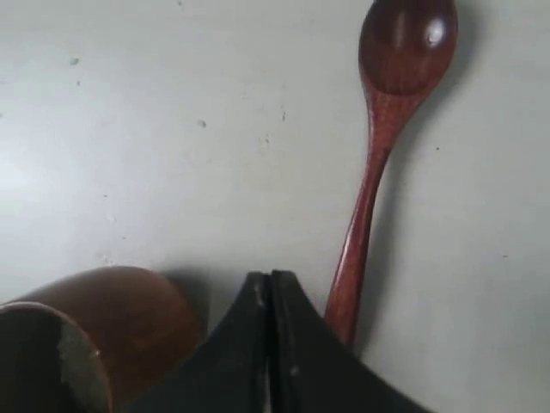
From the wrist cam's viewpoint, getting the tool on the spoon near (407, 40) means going up.
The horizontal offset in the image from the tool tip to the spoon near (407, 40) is 5.8 cm to the right.
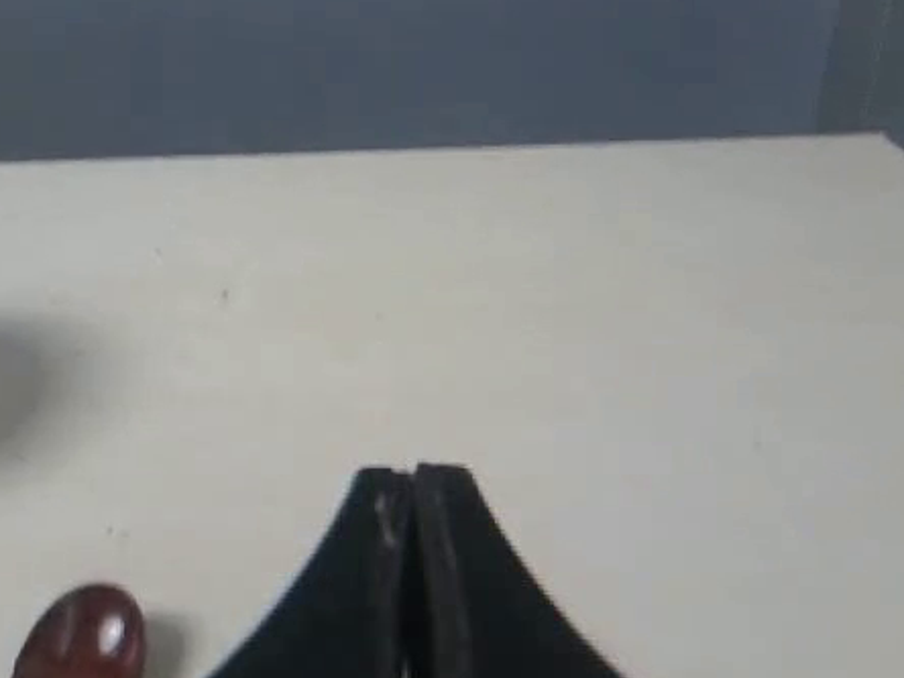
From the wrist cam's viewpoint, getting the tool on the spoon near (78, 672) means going down.
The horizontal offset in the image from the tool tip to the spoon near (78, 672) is 10.3 cm to the left.
